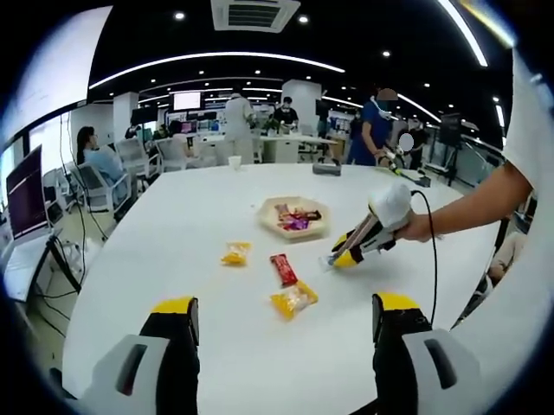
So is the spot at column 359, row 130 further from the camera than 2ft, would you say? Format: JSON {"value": true}
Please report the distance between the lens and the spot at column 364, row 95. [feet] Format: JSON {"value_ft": 15.7}
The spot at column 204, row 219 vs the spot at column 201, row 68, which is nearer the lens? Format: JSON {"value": "spot at column 204, row 219"}
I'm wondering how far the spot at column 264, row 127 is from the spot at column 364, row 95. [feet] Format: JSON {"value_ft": 14.0}
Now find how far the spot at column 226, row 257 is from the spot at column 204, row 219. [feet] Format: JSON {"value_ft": 0.7}
